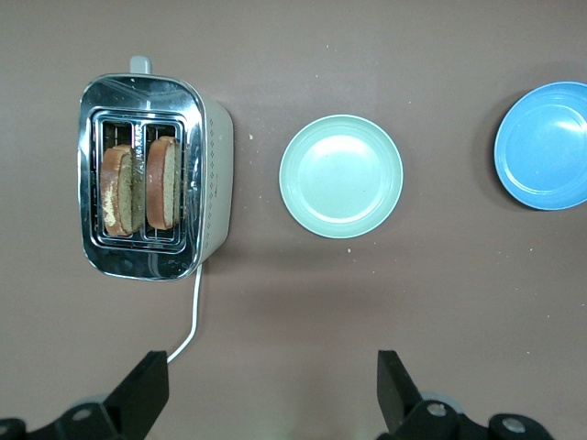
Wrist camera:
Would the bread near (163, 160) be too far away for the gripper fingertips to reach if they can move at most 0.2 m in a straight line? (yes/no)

Yes

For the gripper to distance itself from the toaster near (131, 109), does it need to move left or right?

Right

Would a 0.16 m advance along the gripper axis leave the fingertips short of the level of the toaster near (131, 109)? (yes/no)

Yes

